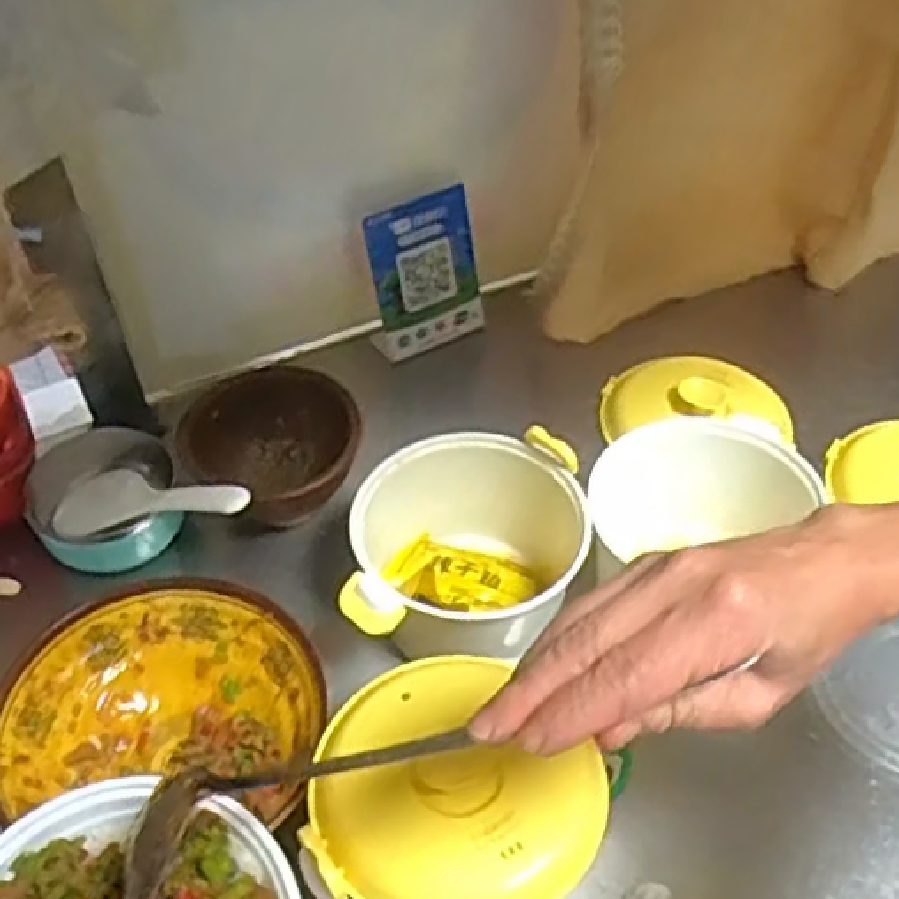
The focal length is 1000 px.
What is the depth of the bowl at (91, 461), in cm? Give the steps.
Endpoints: (25, 518), (184, 518)
True span: about 13.8 cm
Apparent span = 184 - 25 = 159 px
Depth = focal length * true span / apparent span = 1000 * 13.8 / 159 = 86.8 cm
